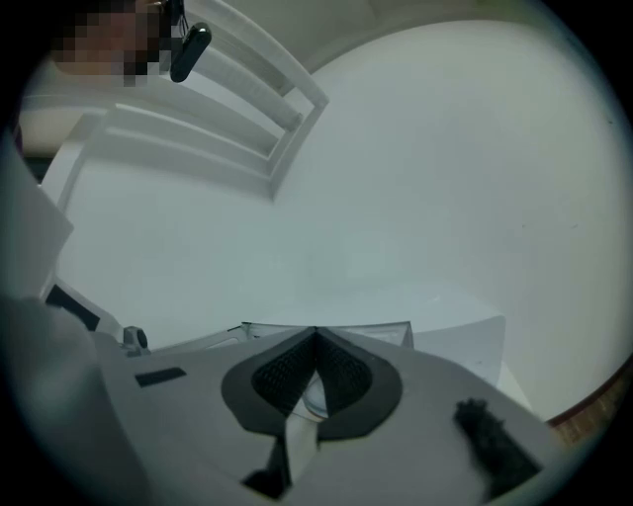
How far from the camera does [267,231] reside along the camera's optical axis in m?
0.739

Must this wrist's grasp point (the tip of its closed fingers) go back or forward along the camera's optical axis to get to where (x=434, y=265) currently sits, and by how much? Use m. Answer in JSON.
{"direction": "forward", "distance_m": 0.276}

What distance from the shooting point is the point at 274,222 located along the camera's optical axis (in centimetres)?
79.0

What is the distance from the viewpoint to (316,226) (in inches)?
24.83

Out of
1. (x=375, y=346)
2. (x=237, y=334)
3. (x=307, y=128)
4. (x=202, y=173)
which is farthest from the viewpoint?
(x=307, y=128)

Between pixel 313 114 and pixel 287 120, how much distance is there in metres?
0.152

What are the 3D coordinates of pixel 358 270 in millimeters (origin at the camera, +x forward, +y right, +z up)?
(520, 143, -64)

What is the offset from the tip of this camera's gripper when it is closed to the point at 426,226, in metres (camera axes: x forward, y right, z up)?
(0.289, 0.339, 0.132)

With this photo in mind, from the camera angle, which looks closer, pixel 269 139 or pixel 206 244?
pixel 206 244

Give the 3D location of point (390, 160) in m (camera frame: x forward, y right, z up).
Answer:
(0.452, 0.255, 0.328)

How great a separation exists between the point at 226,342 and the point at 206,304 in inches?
10.09

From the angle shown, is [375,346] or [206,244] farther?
[206,244]

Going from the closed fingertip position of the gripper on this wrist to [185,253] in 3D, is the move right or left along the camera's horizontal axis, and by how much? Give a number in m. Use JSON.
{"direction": "left", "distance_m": 0.443}

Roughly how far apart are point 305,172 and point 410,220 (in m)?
0.527

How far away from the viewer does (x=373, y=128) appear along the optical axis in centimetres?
48.0

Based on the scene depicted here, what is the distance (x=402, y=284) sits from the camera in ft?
1.428

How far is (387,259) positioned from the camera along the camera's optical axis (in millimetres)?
465

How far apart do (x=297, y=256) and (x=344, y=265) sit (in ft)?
0.793

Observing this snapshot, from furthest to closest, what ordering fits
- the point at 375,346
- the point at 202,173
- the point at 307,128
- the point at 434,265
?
the point at 307,128
the point at 202,173
the point at 434,265
the point at 375,346

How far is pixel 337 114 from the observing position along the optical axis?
22.61 inches

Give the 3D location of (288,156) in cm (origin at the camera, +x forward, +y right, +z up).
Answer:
(75.5, -17.2, 54.6)

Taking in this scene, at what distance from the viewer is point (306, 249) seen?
0.657 metres

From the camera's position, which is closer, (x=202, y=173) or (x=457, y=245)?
(x=457, y=245)

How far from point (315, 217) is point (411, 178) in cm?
40.1

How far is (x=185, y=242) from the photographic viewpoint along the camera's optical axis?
16.23 inches

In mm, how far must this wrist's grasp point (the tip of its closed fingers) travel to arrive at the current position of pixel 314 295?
538

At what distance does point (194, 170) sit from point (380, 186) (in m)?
0.757
